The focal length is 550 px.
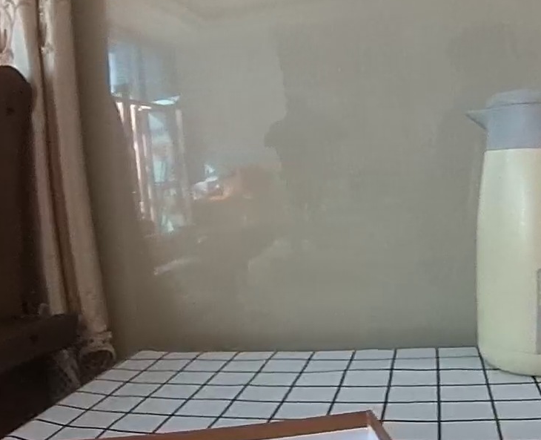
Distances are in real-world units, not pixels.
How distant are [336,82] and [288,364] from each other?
1.088 ft

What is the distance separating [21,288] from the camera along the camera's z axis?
25.83 inches

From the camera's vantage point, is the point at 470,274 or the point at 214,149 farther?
the point at 214,149

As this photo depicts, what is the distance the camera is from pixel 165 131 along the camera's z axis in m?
0.711

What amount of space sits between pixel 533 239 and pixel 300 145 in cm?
30.0

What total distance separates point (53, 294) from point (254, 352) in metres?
0.281

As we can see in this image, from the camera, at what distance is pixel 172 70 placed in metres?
0.704

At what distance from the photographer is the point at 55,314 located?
0.697 meters

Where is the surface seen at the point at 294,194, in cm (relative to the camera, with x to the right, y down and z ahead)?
(2.9, -3.1, 66.6)

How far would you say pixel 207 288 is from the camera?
2.313ft

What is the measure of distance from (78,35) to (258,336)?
497 mm

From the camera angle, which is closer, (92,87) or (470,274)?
(470,274)

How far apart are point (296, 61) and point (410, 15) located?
148 millimetres

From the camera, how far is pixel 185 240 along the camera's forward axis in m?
0.710

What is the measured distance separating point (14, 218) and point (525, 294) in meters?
0.595

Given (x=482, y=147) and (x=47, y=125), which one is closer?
(x=482, y=147)

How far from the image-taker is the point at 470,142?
1.980 feet

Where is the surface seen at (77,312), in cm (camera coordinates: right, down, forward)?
(-26.2, 11.7, 71.1)

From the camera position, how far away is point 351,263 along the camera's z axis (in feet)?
2.133

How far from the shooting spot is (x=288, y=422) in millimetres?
326

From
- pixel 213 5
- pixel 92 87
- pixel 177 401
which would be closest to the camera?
pixel 177 401

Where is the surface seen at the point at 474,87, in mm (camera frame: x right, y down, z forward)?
(231, -159, 599)

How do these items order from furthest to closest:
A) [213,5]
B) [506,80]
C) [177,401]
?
[213,5] → [506,80] → [177,401]
